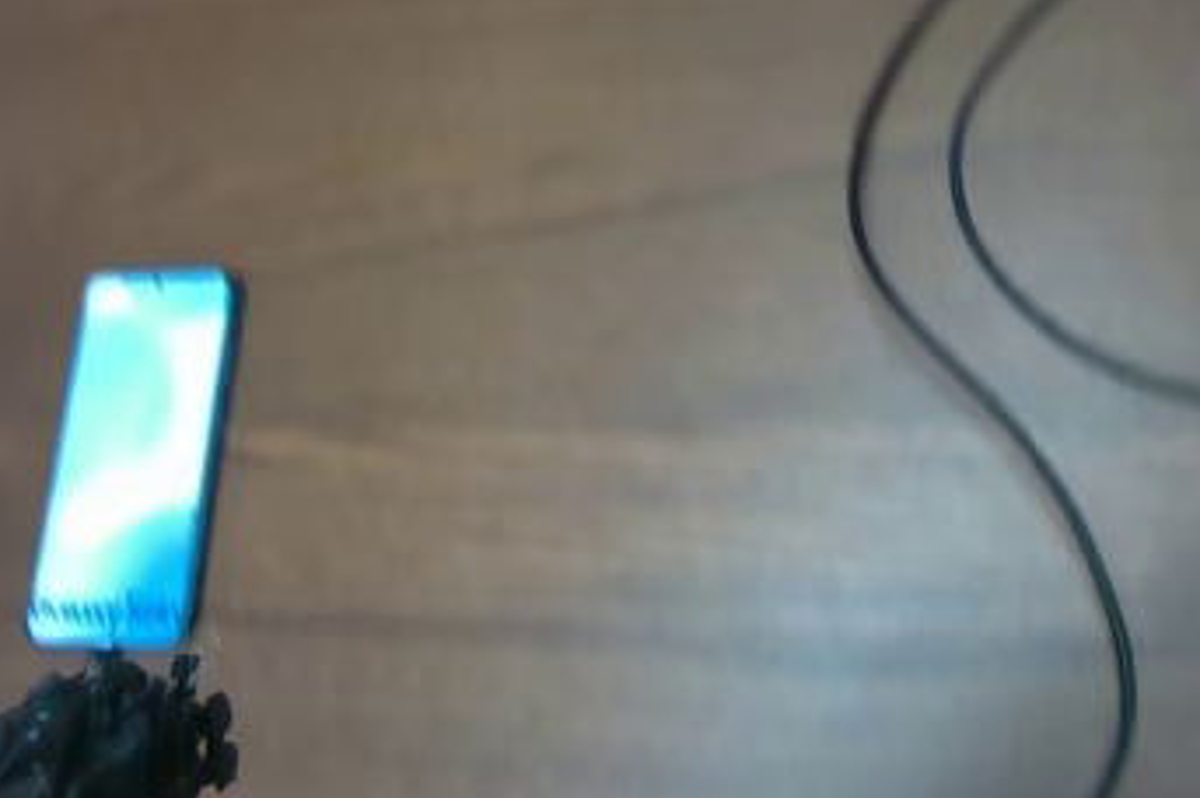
Length of the phone at column 152, row 355 (longest side)? Roughly is fine. Tell me briefly.
=> Best guess, 159mm.
Tell me the distance from the viewpoint to the phone at column 152, row 355. Roughly is fine. Answer in a sentence.
=> The phone at column 152, row 355 sits about 489mm away.
